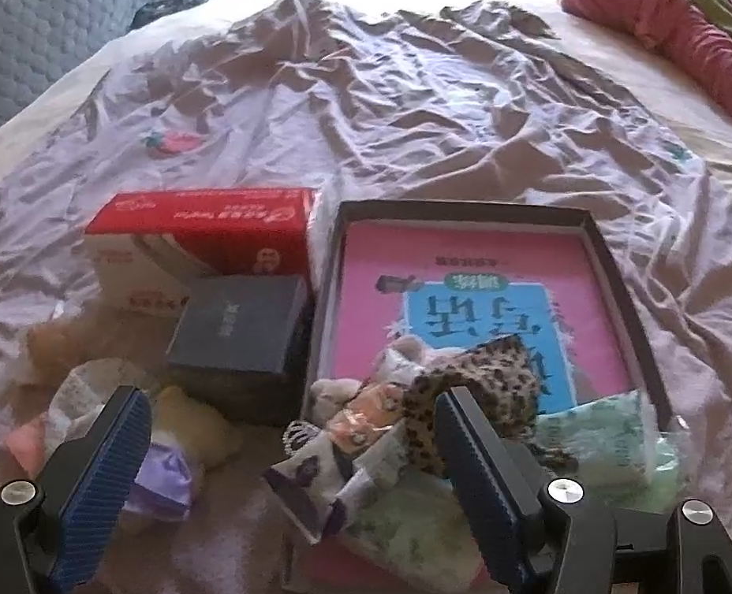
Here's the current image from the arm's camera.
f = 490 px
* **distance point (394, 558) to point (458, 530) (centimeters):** 3
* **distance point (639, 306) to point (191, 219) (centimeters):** 35
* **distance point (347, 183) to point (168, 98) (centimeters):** 36
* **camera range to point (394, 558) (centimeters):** 21
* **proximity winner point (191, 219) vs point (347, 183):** point (191, 219)
